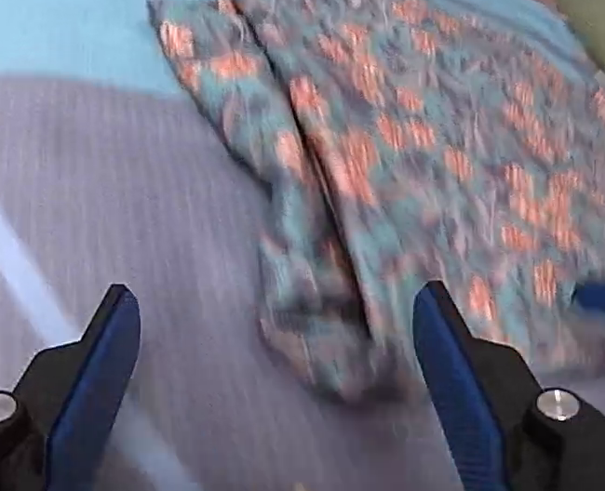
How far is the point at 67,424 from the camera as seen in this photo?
0.08m

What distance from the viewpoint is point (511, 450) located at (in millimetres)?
77

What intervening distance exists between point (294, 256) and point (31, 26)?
0.14 meters

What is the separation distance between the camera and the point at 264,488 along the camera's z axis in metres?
0.14

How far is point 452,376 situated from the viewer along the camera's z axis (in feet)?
0.33

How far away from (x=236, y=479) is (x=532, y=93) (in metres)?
0.33

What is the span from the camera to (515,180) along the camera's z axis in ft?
0.92

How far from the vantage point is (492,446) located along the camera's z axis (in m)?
0.08

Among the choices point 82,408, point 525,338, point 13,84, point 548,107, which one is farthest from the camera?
point 548,107

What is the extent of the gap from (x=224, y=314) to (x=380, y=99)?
140 millimetres

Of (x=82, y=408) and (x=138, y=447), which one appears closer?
(x=82, y=408)

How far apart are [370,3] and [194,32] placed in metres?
0.14

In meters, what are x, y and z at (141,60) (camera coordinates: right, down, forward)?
(-0.063, -0.071, 0.210)

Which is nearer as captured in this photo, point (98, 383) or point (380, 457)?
point (98, 383)

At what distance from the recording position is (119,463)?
122mm

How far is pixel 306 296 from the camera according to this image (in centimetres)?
16.4

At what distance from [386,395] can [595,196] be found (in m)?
0.24

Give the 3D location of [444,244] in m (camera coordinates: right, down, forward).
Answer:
(0.055, 0.000, 0.219)

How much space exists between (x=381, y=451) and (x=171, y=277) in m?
0.08

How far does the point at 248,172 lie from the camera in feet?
0.65

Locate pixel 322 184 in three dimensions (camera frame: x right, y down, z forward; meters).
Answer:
(0.006, -0.020, 0.185)

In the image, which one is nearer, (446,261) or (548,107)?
(446,261)

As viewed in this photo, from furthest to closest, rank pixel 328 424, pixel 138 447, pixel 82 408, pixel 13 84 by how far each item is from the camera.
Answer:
pixel 13 84, pixel 328 424, pixel 138 447, pixel 82 408
